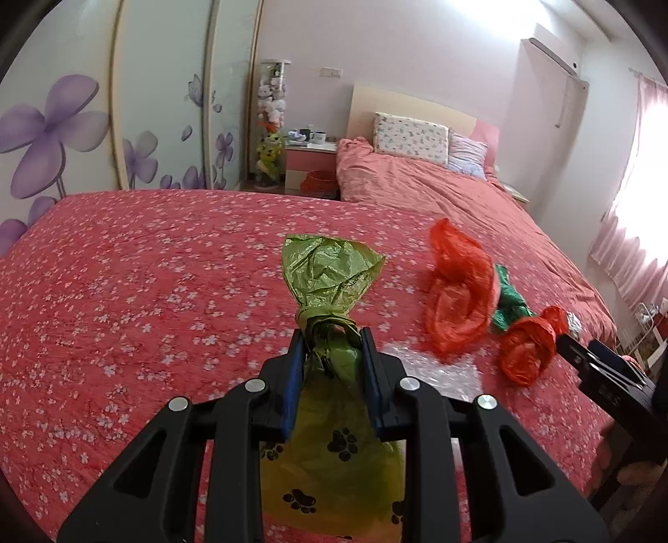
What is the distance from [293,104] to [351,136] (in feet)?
1.958

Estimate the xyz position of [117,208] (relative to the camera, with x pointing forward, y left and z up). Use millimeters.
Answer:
(343, 400, 120)

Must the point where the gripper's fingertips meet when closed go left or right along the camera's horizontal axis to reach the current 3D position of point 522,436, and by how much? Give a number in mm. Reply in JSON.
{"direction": "right", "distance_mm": 51}

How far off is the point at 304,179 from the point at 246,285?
185.8cm

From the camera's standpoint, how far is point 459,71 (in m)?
1.603

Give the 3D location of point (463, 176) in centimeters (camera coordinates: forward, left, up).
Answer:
(182.4, -106.9, 79.6)

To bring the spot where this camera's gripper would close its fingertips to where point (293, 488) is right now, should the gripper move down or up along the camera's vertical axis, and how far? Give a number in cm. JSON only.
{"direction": "down", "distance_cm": 5.3}

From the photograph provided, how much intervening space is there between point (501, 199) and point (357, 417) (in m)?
2.103

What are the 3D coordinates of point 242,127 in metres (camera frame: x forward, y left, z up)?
(1.860, 0.781, 1.254)

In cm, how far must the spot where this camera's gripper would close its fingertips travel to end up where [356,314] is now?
12.1

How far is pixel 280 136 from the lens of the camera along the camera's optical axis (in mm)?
1930

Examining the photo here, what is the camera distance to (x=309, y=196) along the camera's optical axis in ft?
6.379

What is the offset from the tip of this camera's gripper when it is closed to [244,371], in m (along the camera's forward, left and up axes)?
(0.053, 0.070, -0.042)

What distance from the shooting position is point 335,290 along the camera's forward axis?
136mm

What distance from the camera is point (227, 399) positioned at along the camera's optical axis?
0.064m

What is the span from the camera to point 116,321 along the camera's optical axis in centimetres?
18.4

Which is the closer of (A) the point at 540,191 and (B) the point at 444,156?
(B) the point at 444,156

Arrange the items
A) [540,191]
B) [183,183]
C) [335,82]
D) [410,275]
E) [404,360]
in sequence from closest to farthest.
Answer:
[404,360]
[410,275]
[183,183]
[335,82]
[540,191]

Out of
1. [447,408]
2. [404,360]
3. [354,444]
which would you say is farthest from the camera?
[404,360]

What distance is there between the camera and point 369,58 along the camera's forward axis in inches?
63.32

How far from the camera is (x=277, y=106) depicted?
175.8 cm

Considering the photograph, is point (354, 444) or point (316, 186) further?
point (316, 186)

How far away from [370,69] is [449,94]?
2.504 feet

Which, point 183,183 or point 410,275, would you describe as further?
point 183,183

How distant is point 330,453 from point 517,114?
121.80 inches

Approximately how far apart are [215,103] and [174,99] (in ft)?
1.472

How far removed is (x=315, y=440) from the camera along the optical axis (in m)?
0.090
